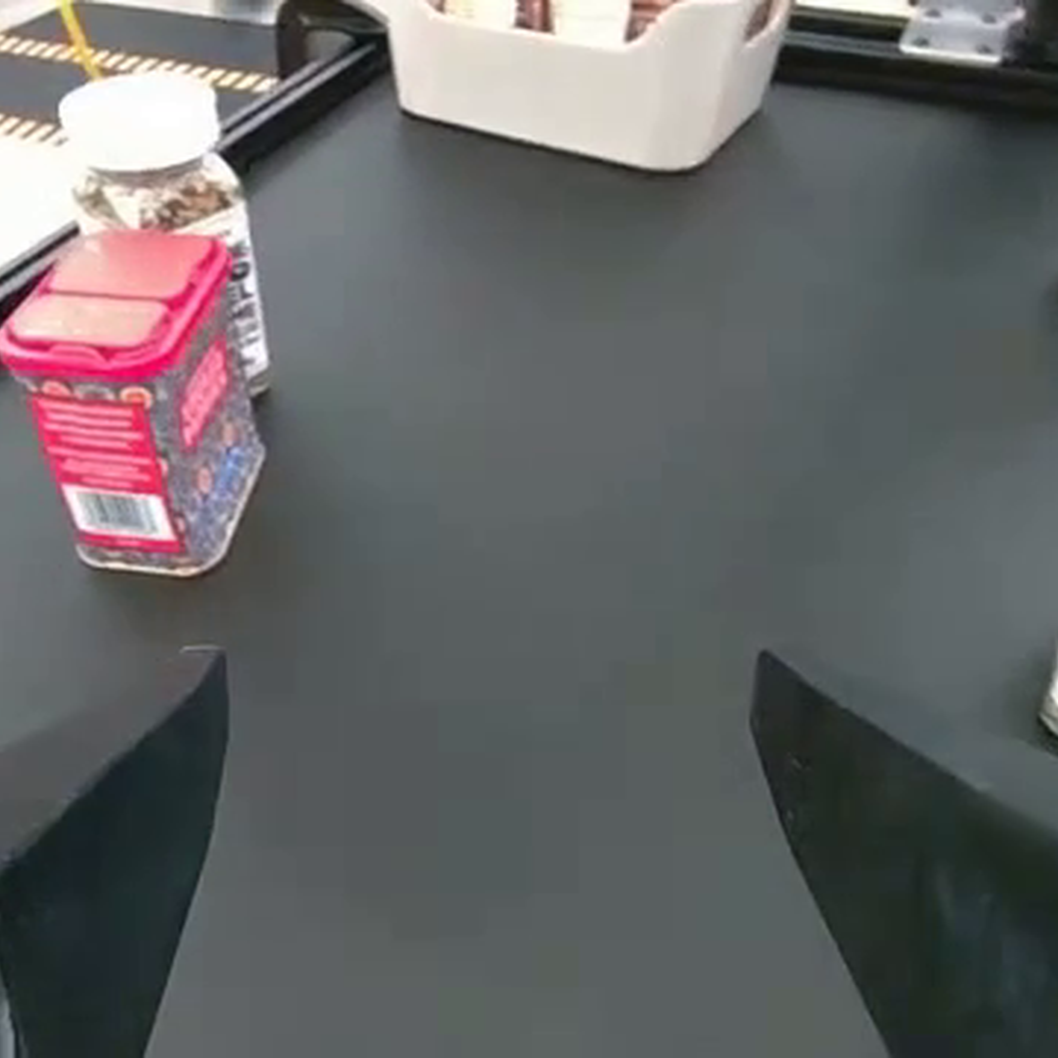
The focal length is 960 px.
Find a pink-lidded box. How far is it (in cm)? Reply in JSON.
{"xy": [119, 357], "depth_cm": 23.7}
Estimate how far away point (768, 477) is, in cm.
31.2
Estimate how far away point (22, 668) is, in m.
0.268
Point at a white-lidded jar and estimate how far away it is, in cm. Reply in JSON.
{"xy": [160, 186], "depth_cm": 28.5}
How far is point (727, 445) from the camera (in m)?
0.324
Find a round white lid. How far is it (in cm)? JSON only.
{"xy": [139, 119], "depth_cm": 28.2}
